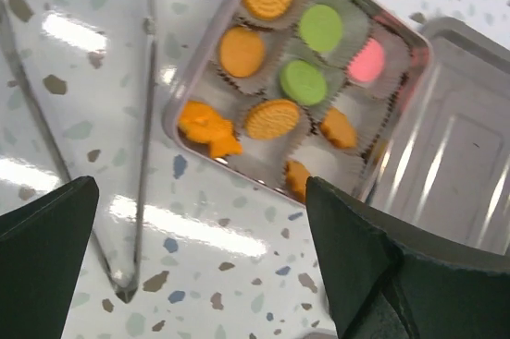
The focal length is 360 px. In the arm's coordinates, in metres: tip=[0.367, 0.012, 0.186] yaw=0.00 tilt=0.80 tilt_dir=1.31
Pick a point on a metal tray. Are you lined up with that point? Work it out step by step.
Metal tray: pixel (441, 175)
Spot straight below the gripper: (155, 137)
Error right in the image ≈ 0.321 m
Error up in the image ≈ -0.054 m
Image right, in the arm's axes = (cos(yaw), sin(yaw)) = (cos(0.00), sin(0.00)) = (1.000, 0.000)
Image up, in the arm's axes = (-sin(yaw), cos(yaw)) = (0.000, 1.000)
Move = error right × image right + error up × image up = 0.321 × (1.000, 0.000) + (-0.054) × (0.000, 1.000) = (0.321, -0.054) m
Goal = tip + move = (0.367, 0.012) + (0.321, -0.054) = (0.688, -0.042) m
Length of the move = √(0.321² + (-0.054)²) = 0.326 m
Lined up (within 0.02 m)? 0.326 ≥ 0.02, so no
